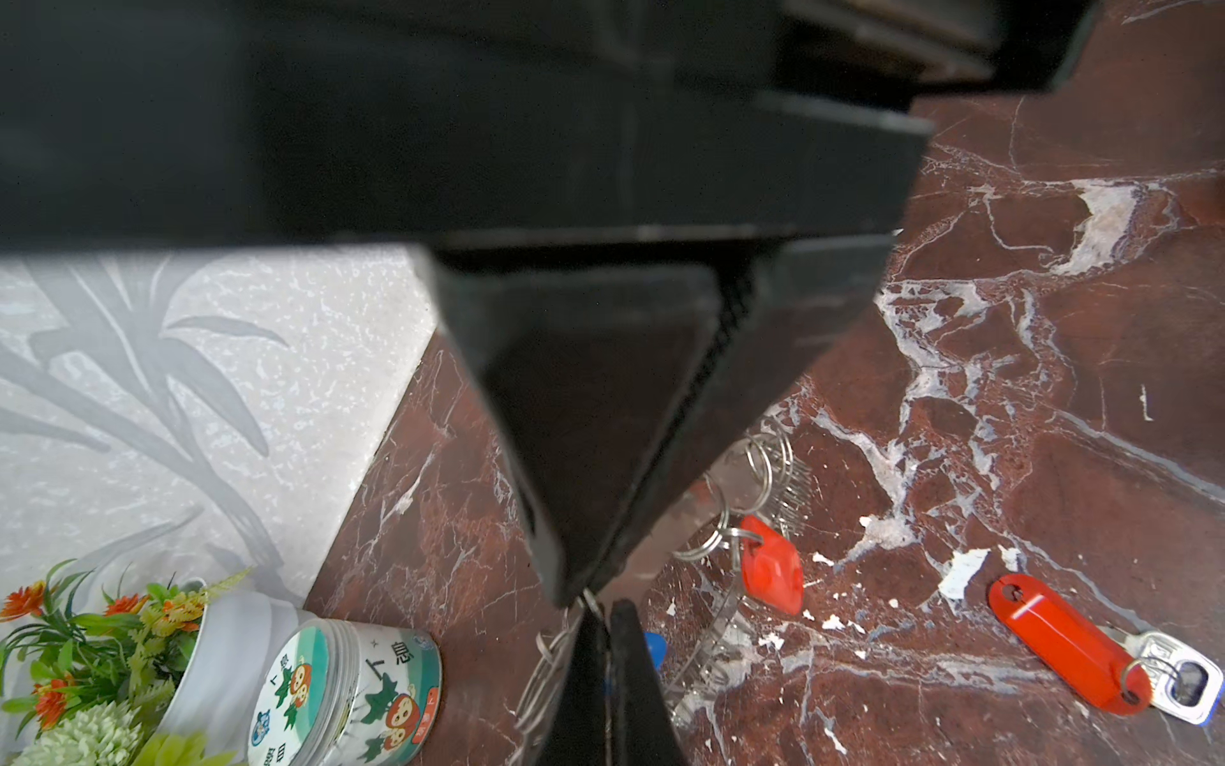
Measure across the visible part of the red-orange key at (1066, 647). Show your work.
Real span ≈ 2.2 cm
Endpoints: (1050, 666), (1090, 623)
Apparent span = √((1090 − 1050)² + (666 − 623)²) = 59 px
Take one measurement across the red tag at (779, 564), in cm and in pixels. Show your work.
Real span ≈ 3.1 cm
Endpoints: (742, 566), (800, 564)
Apparent span = √((800 − 742)² + (566 − 564)²) = 58 px
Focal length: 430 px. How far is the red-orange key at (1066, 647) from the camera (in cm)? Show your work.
Depth = focal length × real span / apparent span = 430 × 2.2 / 59 = 16.0 cm
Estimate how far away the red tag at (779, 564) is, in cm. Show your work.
Depth = focal length × real span / apparent span = 430 × 3.1 / 58 = 23.0 cm
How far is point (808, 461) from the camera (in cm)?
25.6
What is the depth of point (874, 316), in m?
0.274
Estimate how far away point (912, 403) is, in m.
0.240
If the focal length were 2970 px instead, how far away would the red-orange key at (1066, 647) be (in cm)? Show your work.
Depth = focal length × real span / apparent span = 2970 × 2.2 / 59 = 110.7 cm
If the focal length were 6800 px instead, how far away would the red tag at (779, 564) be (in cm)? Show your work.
Depth = focal length × real span / apparent span = 6800 × 3.1 / 58 = 363.4 cm
